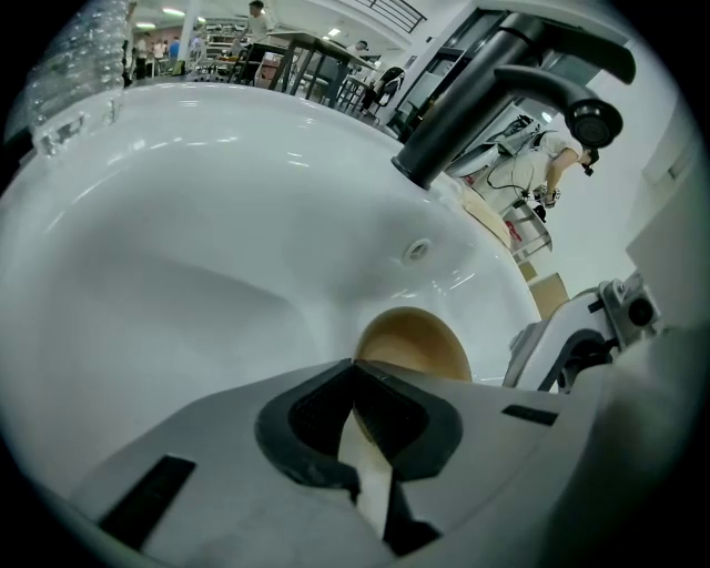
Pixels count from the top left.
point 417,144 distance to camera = 110 mm
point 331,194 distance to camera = 113 mm
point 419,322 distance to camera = 141 mm
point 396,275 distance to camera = 151 mm
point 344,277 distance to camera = 138 mm
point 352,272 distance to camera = 138 mm
